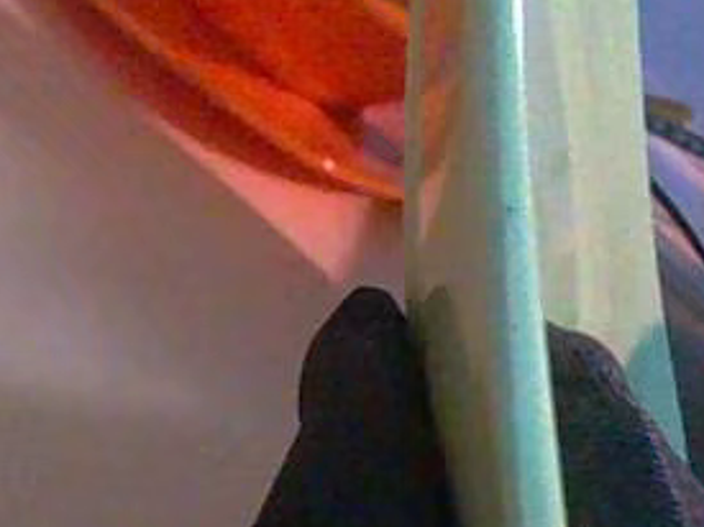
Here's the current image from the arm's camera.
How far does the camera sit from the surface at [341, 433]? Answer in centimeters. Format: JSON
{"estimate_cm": 7.2}

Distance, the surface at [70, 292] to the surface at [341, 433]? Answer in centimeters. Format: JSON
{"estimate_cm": 15.4}

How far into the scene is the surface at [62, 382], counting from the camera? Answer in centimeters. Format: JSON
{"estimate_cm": 19.5}

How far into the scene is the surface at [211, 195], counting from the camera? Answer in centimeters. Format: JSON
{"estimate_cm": 27.6}

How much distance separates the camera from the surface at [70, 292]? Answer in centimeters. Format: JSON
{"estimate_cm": 21.4}

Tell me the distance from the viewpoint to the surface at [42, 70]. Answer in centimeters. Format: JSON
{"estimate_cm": 26.9}

